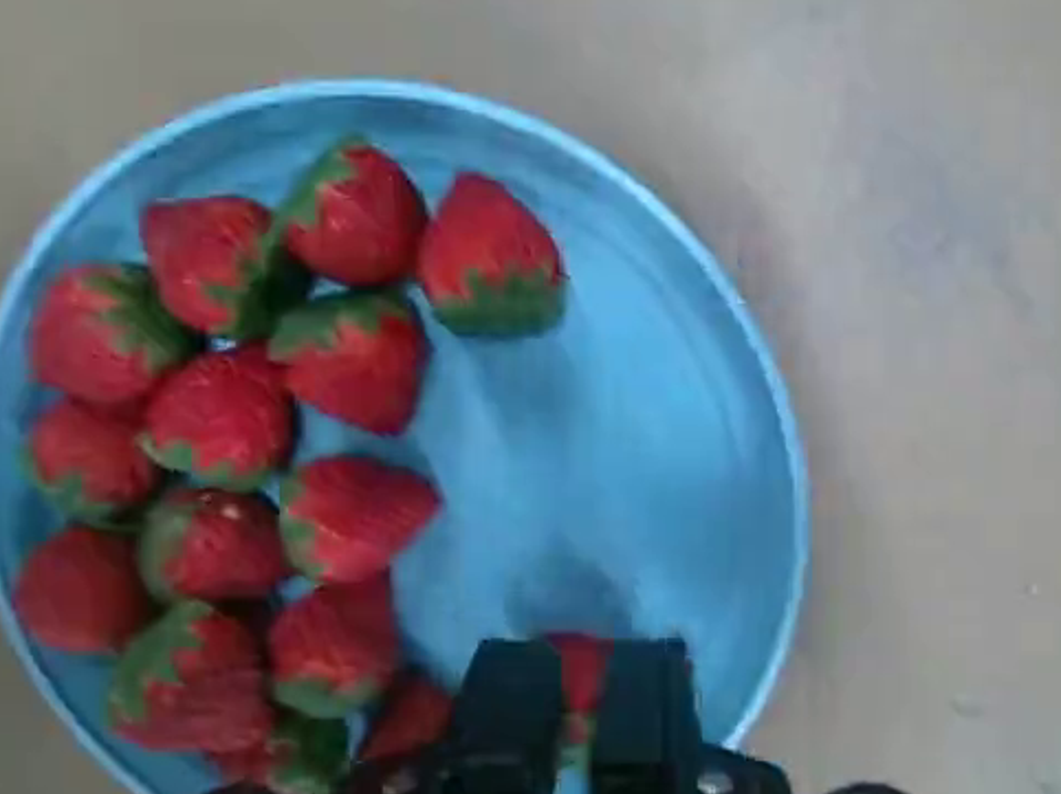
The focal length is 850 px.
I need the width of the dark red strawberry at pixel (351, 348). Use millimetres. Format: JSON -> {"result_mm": 32}
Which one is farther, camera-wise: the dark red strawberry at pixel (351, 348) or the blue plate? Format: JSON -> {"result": "blue plate"}
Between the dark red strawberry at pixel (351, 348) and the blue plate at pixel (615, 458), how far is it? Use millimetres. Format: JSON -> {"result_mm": 67}
